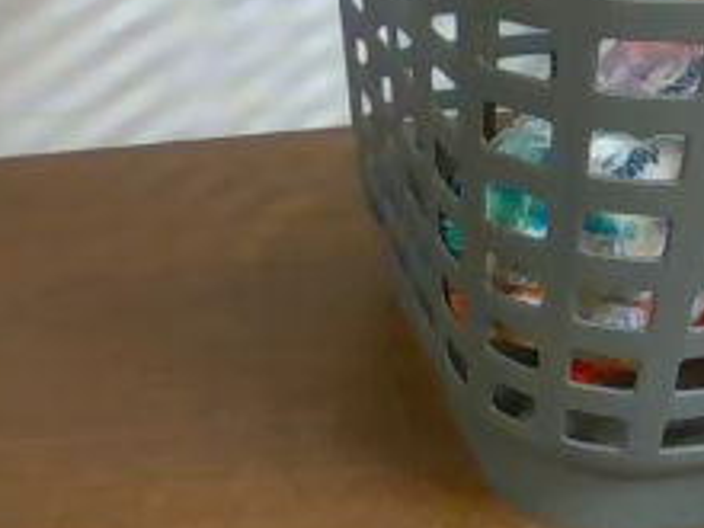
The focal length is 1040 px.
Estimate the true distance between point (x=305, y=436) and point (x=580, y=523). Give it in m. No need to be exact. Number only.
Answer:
0.10
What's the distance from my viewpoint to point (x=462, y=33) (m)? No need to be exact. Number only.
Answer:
0.27
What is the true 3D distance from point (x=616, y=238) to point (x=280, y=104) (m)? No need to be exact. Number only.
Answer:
0.37
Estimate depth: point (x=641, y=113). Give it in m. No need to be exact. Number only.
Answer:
0.25
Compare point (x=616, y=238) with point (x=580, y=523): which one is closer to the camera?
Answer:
point (x=616, y=238)
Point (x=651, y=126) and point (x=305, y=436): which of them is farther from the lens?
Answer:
point (x=305, y=436)
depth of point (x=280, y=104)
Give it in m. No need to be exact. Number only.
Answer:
0.62
